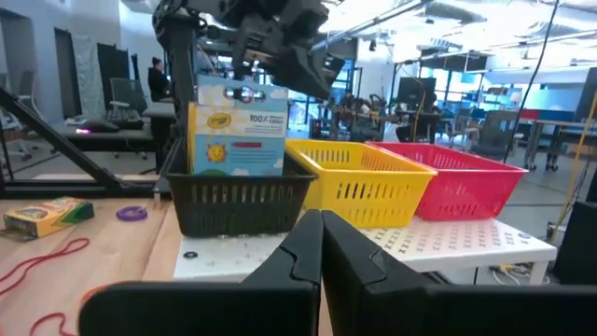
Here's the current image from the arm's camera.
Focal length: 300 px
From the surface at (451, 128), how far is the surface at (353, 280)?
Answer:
around 5.44 meters
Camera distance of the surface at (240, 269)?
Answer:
around 0.19 meters
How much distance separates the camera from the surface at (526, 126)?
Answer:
around 4.85 meters
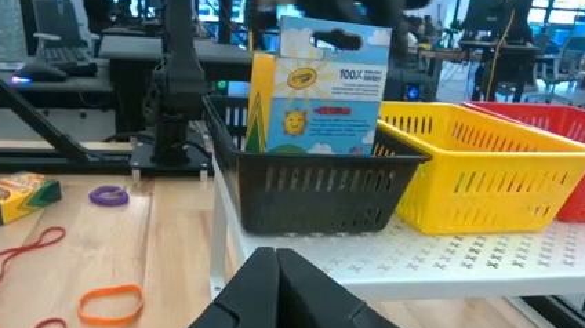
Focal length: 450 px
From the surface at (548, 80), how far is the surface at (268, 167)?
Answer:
around 5.22 meters
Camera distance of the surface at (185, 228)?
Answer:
around 0.55 meters
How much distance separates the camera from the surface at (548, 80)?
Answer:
around 4.74 meters
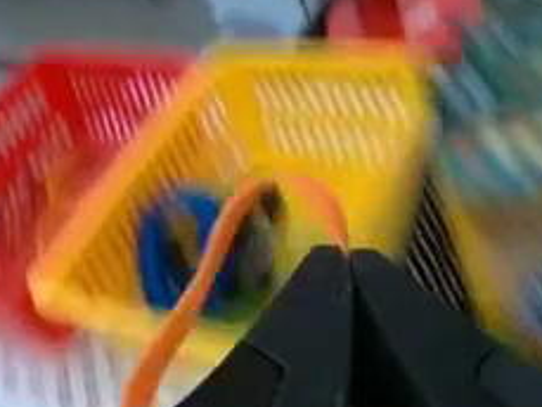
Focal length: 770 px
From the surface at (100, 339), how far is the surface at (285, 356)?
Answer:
around 0.27 meters
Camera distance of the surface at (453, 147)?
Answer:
around 0.21 meters
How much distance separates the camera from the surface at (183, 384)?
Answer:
around 0.30 meters
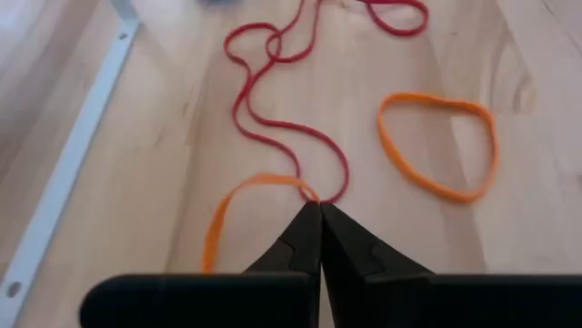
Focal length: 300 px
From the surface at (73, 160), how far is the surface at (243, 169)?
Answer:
around 0.10 meters
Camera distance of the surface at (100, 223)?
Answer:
around 0.15 meters
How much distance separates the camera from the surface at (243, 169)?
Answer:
around 0.15 meters
